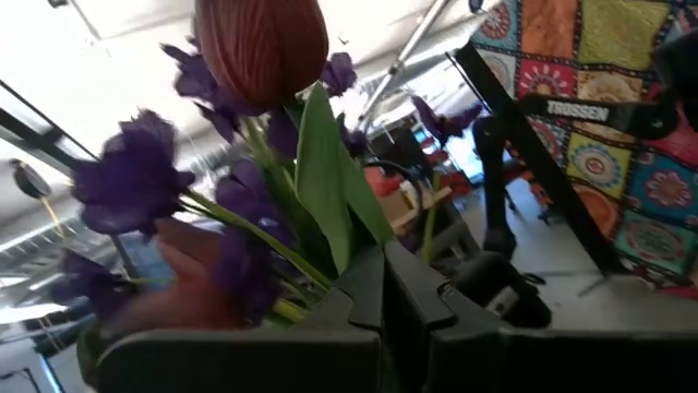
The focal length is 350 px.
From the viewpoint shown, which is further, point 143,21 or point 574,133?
point 143,21

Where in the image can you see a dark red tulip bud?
(262, 44)

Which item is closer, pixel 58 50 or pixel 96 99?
pixel 58 50

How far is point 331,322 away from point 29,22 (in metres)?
3.06

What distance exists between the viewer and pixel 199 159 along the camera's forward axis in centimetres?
407.6

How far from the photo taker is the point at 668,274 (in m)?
1.74

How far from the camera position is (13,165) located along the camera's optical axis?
3016 mm

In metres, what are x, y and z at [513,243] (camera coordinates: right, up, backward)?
(0.328, -0.089, -0.717)

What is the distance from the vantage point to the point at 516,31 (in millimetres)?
1807

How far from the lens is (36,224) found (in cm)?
356.0

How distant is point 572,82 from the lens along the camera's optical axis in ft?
5.48

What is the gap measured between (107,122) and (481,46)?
3133 mm

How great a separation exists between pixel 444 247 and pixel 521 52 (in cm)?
182.0

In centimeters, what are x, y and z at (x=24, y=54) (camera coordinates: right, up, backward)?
(-210.8, 94.1, -225.5)

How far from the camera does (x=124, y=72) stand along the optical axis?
9.289 ft

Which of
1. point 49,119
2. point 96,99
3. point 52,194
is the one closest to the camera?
point 49,119

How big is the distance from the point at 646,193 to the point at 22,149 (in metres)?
3.03

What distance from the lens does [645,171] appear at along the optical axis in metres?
1.61
